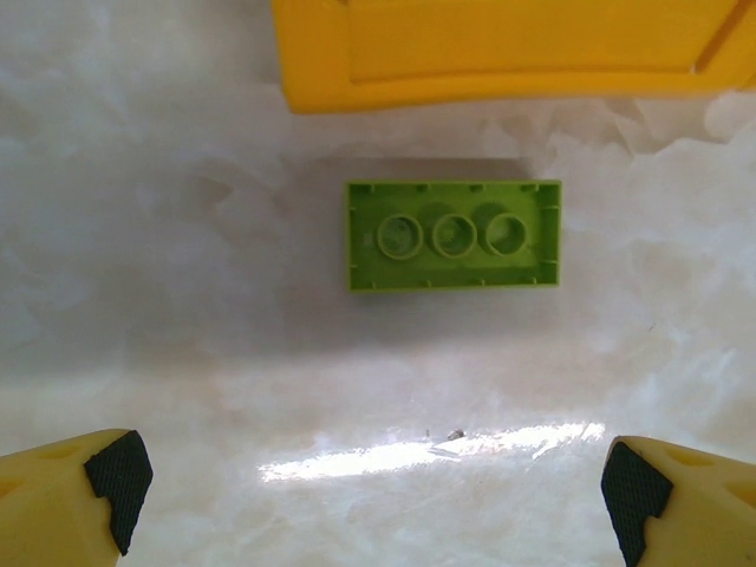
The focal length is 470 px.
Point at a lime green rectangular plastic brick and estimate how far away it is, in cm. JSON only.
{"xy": [418, 235], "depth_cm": 13.4}
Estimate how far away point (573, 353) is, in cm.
15.7
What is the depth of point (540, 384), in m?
0.156
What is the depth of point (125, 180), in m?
0.134
